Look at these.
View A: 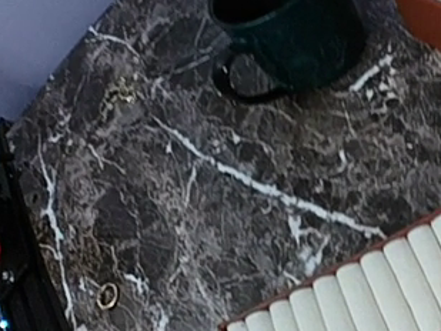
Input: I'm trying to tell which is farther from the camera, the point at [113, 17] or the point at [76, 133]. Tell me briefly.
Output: Looks like the point at [113, 17].
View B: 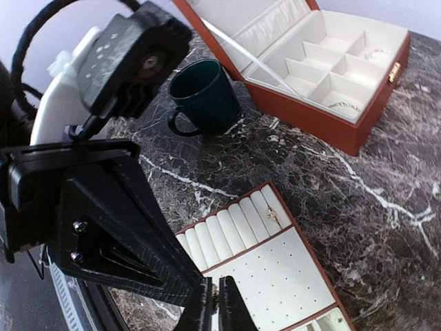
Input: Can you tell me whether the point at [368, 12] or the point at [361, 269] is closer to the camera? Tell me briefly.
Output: The point at [361, 269] is closer.
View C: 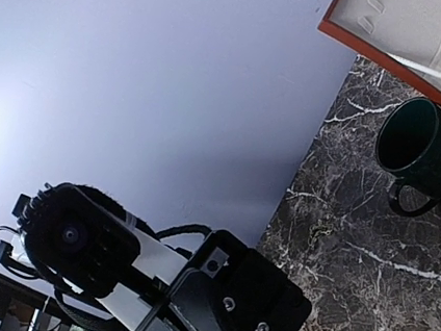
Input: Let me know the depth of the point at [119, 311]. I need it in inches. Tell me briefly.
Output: The camera is 7.0 inches from the point at [119, 311].
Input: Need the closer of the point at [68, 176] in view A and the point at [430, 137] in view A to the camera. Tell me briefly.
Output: Going with the point at [430, 137] in view A.
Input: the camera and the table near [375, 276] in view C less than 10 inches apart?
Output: No
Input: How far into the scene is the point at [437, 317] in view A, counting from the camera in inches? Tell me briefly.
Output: It's about 8.4 inches away.
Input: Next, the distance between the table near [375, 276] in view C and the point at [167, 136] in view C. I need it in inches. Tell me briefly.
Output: Best guess: 18.7 inches.
